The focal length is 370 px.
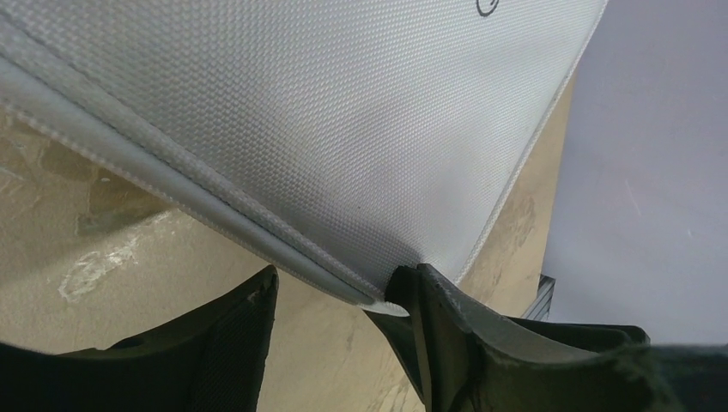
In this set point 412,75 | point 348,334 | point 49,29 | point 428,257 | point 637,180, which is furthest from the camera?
point 637,180

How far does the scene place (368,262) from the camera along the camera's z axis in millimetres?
139

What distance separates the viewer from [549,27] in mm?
180

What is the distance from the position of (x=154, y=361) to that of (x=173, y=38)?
68mm

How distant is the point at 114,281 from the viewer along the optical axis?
158mm

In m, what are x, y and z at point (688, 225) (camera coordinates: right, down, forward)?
(0.449, 0.022, 0.513)

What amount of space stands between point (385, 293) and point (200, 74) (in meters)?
0.10

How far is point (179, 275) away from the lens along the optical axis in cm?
17.8

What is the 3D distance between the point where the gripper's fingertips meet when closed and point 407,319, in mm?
46

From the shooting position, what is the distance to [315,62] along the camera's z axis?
0.10m

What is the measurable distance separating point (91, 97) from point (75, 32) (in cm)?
1.3

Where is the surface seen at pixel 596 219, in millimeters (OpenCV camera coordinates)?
(373, 16, 602)

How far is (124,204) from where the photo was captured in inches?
6.02

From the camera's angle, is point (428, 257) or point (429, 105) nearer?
point (429, 105)

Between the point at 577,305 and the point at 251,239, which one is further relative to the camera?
the point at 577,305

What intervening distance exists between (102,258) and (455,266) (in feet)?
0.51

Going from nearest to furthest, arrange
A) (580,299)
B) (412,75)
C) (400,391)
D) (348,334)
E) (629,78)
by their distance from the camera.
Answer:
(412,75) → (348,334) → (400,391) → (629,78) → (580,299)

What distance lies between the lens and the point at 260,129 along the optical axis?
3.91 inches

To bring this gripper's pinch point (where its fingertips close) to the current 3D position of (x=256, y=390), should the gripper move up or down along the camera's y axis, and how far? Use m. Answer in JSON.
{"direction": "down", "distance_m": 0.032}

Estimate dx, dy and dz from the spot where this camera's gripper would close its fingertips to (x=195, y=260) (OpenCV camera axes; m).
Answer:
(-0.079, 0.000, 0.034)

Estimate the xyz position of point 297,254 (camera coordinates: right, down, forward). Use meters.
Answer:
(-0.023, 0.014, 0.116)

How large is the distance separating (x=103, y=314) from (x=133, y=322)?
0.045ft

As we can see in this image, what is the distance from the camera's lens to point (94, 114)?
77 mm

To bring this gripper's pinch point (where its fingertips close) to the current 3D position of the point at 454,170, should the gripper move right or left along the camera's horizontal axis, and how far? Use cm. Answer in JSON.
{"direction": "right", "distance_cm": 4.5}

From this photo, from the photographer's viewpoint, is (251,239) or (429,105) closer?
(251,239)

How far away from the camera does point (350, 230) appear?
0.421ft

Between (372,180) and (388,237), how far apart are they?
0.082 feet
